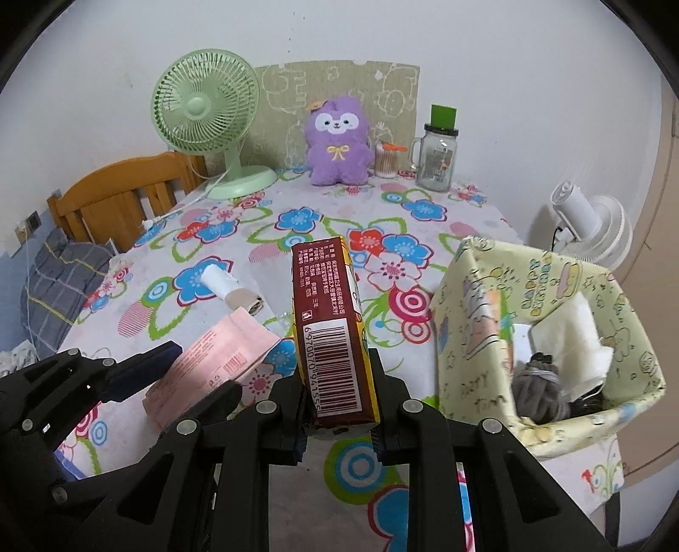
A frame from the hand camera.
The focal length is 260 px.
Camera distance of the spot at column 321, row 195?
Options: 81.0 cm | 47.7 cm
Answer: 47.7 cm
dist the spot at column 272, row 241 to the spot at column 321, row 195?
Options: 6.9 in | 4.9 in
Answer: 6.9 in
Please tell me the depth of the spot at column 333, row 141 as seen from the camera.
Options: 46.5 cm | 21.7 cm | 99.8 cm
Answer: 46.5 cm
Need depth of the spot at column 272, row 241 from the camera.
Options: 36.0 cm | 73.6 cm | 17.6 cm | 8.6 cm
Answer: 36.0 cm
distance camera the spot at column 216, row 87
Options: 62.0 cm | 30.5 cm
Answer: 30.5 cm
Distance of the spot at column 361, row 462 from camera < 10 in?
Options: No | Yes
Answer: Yes
